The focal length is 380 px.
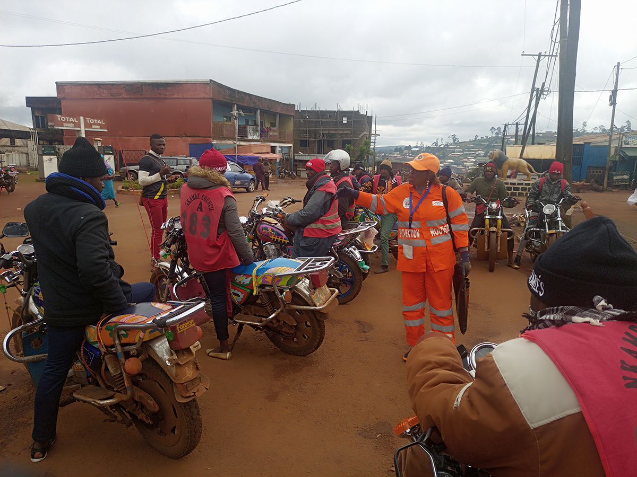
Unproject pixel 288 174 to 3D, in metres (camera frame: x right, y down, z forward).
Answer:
(-2.52, -5.42, 31.72)

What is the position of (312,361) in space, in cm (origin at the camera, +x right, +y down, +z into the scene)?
(-6, 118, 360)

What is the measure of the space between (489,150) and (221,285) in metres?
59.6

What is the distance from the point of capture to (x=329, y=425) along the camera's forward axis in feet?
9.05

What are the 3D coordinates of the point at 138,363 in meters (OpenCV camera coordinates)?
(-1.05, 0.73, 2.20)

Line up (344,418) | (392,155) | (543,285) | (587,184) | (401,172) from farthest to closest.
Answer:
(392,155) → (587,184) → (401,172) → (344,418) → (543,285)

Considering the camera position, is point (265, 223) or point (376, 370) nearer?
point (376, 370)

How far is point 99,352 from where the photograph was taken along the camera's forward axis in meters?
2.39

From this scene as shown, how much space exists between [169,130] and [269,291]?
26.9 meters

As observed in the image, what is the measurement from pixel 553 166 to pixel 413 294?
5.06 metres

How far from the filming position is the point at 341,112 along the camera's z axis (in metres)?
40.8

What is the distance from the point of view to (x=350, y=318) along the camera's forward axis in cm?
467

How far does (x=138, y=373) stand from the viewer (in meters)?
2.31

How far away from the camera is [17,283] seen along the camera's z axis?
2906mm

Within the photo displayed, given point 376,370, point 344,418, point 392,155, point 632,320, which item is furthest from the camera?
point 392,155

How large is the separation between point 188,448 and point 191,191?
1.94 m

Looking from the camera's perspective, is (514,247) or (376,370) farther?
(514,247)

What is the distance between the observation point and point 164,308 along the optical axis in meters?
2.42

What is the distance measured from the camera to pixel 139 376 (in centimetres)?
233

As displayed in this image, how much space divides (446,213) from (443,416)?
253cm

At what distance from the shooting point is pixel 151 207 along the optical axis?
223 inches

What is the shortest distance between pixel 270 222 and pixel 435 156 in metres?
2.27

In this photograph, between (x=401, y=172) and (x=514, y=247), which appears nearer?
(x=514, y=247)
